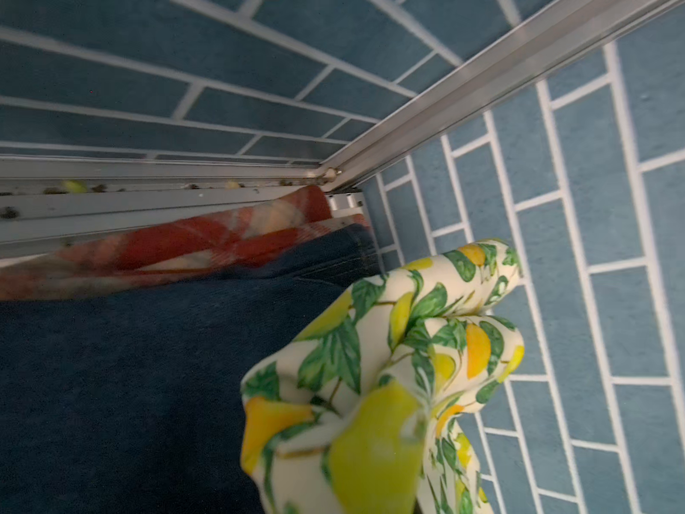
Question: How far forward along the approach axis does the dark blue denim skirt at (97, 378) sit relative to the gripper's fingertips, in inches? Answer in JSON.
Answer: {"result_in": 0.6}

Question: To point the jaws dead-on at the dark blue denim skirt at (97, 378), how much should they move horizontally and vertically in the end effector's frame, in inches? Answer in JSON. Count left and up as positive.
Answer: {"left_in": 3.7, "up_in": 0.5}

